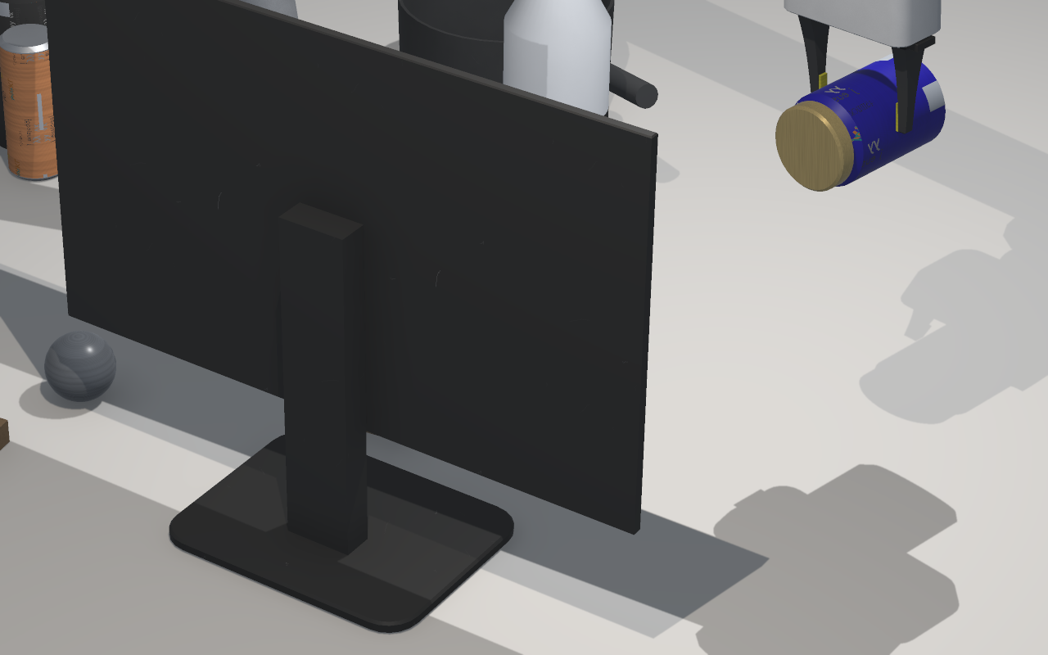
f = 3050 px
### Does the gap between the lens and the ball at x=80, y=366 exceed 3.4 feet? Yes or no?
Yes

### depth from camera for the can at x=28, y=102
Its depth is about 8.8 feet.

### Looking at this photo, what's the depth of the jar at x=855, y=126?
The depth is 7.1 feet.

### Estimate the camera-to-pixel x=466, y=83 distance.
6.6 feet, roughly.

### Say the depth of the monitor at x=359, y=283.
7.0 feet or so.

